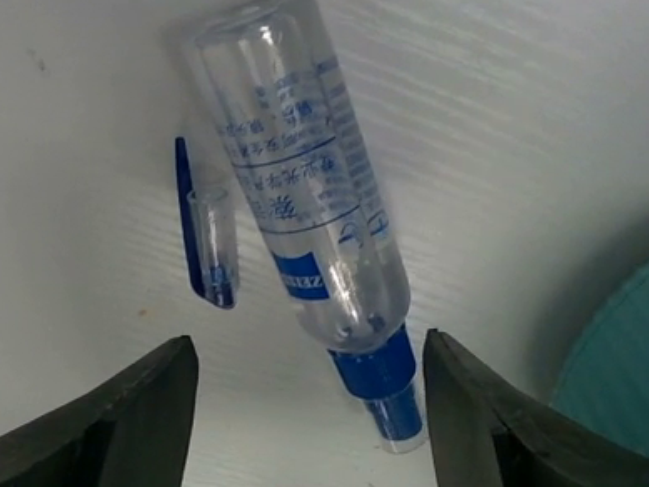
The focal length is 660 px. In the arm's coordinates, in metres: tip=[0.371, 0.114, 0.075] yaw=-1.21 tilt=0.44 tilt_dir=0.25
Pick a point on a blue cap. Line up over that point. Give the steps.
Blue cap: pixel (379, 377)
Spot straight below the gripper: (306, 306)
Error right in the picture ~ 0.019 m
Error up in the picture ~ -0.025 m
Picture right, in the arm's axes = (cos(yaw), sin(yaw)) = (cos(-1.21), sin(-1.21)) = (0.353, -0.936)
Picture up, in the arm's axes = (-sin(yaw), cos(yaw)) = (0.936, 0.353)
Move = error right * picture right + error up * picture up = 0.019 * (0.353, -0.936) + (-0.025) * (0.936, 0.353) = (-0.017, -0.027) m
Target = tip + move = (0.371, 0.114) + (-0.017, -0.027) = (0.354, 0.087) m
Distance to move = sqrt((-0.017)**2 + (-0.027)**2) = 0.032 m
Lined up already (within 0.02 m)? 0.032 >= 0.02, so no
